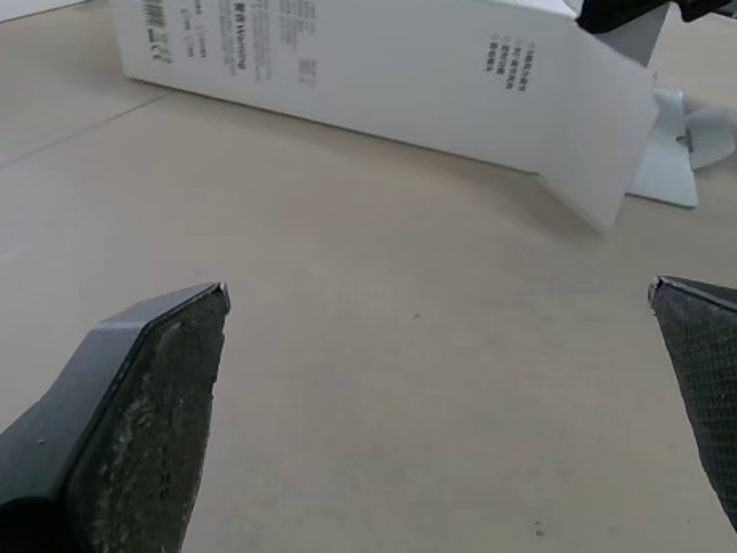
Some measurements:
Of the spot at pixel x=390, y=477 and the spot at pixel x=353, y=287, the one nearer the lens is the spot at pixel x=390, y=477.
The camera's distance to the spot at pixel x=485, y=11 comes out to twenty-nine centimetres.
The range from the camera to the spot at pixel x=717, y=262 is twenty-eight centimetres.
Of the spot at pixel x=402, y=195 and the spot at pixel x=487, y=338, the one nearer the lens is the spot at pixel x=487, y=338.
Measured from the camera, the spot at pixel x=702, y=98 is forty-two centimetres away.
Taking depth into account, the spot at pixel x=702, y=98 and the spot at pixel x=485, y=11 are twenty-two centimetres apart.
